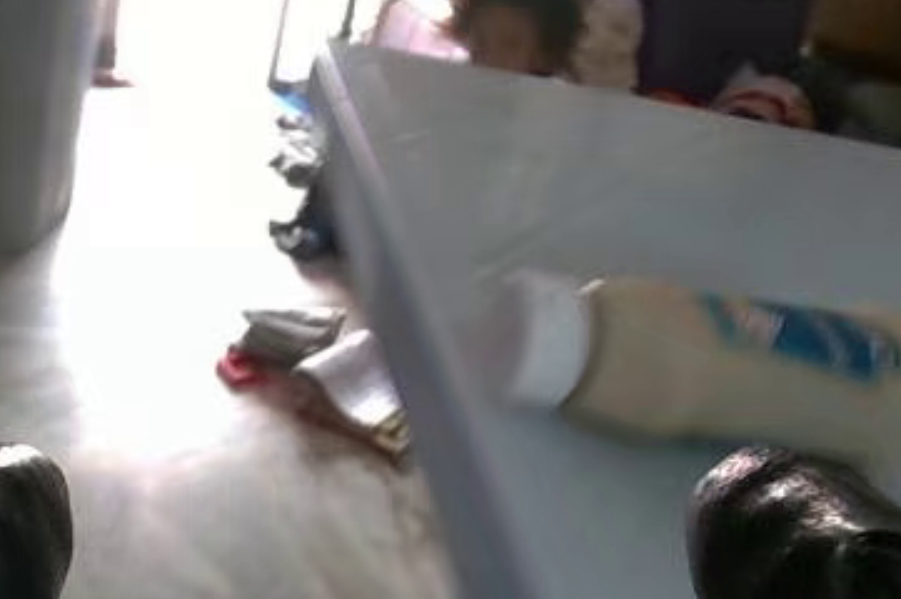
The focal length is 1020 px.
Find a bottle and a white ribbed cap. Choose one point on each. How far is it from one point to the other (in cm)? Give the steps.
Bottle: at (627, 353), depth ≈ 31.7 cm
White ribbed cap: at (540, 315), depth ≈ 31.5 cm
Difference across the image ≈ 3.0 cm
Depth difference = 31.7 - 31.5 = 0.2 cm
Straight-line distance = √(difference across the image² + depth difference²) = √(3.0² + 0.2²) = 3.0 cm
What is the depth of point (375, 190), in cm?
50.6
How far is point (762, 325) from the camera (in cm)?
32.6
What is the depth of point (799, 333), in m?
0.329
